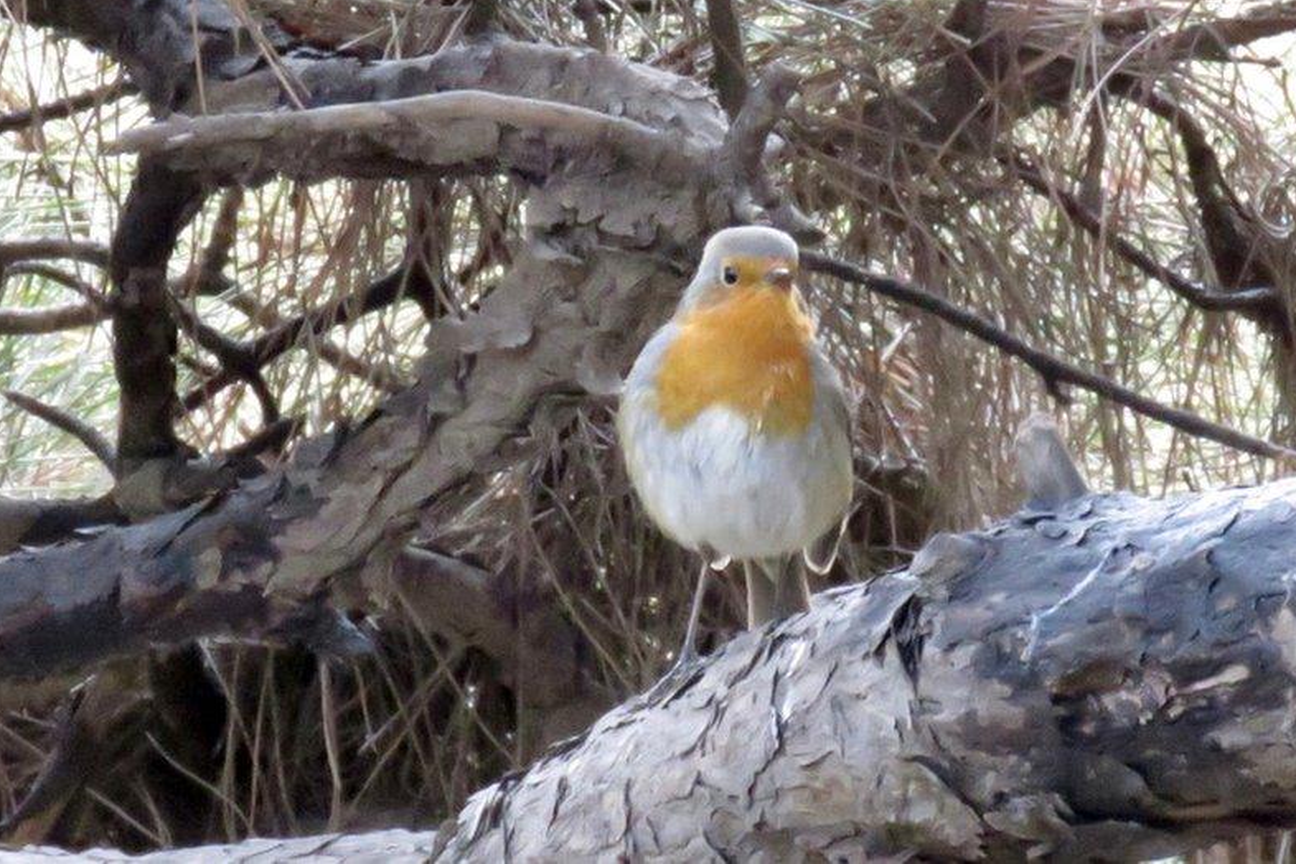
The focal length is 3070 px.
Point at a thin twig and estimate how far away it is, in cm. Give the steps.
Position in the image: (1128, 246)
Opposite edges: (996, 157), (1263, 309)
Size in the image = √((1263 − 996)² + (309 − 157)²) = 307 px
True size ≈ 10.5 cm
Distance from the camera = focal length × true size ÷ size in the image = 3070 × 10.5 ÷ 307 = 105.0 cm
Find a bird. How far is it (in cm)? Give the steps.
Position in the image: (739, 424)
Opposite edges: (736, 226), (749, 625)
Size in the image = √((749 − 736)² + (625 − 226)²) = 399 px
True size ≈ 12.4 cm
Distance from the camera = focal length × true size ÷ size in the image = 3070 × 12.4 ÷ 399 = 95.4 cm
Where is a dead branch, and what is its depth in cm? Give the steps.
Position in the image: (149, 314)
Opposite edges: (132, 469), (155, 162)
Size in the image = √((155 − 132)² + (469 − 162)²) = 308 px
True size ≈ 10.2 cm
Distance from the camera = focal length × true size ÷ size in the image = 3070 × 10.2 ÷ 308 = 101.7 cm
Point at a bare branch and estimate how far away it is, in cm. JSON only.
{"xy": [1052, 365], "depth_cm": 98.5}
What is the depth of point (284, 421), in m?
1.062
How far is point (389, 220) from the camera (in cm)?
105.1
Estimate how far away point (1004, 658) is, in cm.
67.6
